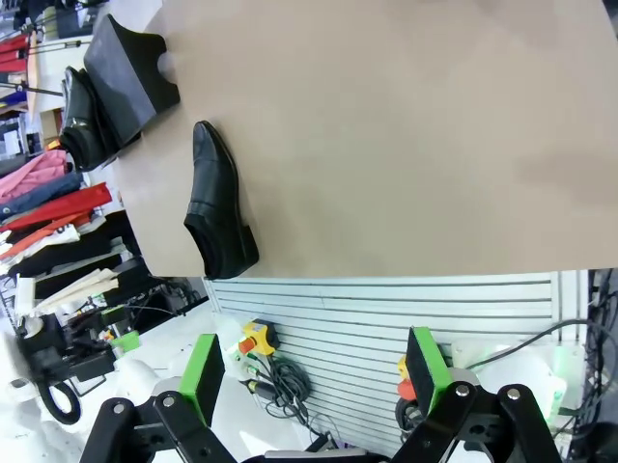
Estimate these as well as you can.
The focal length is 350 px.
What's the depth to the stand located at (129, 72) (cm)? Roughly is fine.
56

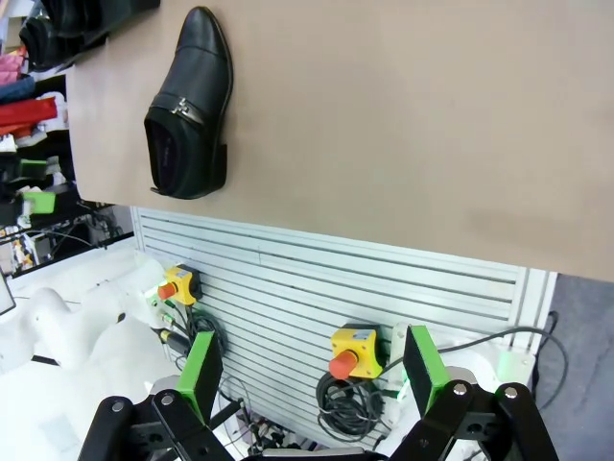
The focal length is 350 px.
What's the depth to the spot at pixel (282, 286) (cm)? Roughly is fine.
69

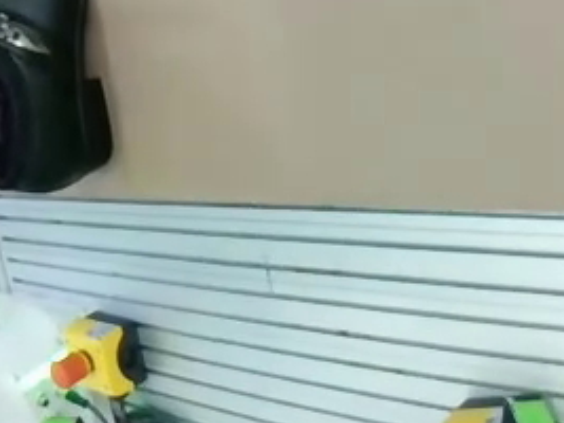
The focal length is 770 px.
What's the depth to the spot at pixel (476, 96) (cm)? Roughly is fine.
40

